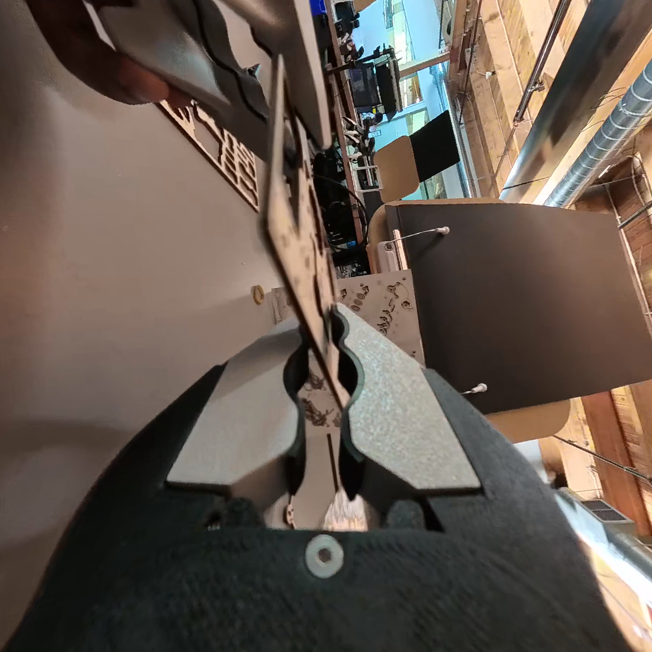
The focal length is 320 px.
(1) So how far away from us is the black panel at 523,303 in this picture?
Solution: approximately 44.8cm
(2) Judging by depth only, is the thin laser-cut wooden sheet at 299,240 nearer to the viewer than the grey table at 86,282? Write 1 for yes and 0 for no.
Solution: 1
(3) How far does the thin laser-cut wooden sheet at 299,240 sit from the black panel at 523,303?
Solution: approximately 45.2cm
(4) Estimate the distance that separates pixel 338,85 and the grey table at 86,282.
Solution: approximately 258.1cm
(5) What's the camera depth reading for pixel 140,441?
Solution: approximately 7.2cm
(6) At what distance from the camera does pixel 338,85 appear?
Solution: approximately 219.0cm
